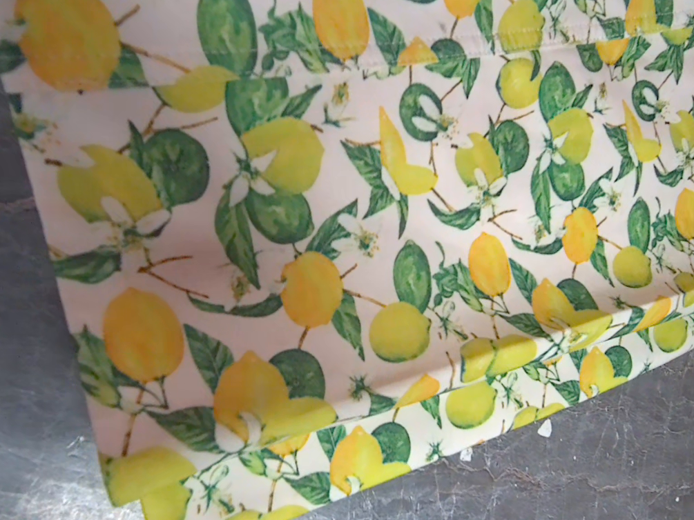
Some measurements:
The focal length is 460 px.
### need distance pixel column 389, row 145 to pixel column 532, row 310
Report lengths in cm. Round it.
9cm

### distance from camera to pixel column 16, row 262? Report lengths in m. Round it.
0.13m

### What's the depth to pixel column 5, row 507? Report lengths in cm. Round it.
13cm

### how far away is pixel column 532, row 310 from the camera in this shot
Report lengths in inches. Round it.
8in

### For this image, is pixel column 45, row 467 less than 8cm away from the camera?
no

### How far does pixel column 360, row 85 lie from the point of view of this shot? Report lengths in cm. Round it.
16cm

